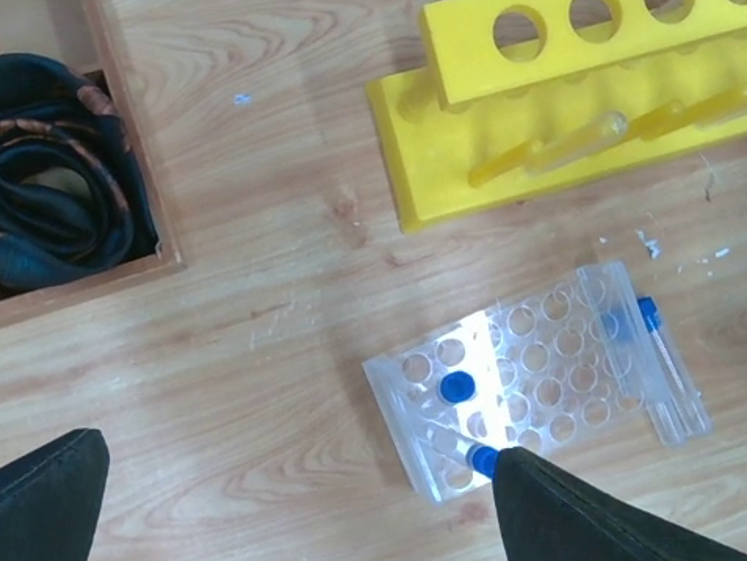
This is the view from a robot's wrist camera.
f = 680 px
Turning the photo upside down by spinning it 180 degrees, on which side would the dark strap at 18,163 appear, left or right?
right

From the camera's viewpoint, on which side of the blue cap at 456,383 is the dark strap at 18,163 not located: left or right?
right

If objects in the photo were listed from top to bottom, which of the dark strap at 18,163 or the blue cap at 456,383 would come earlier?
the dark strap

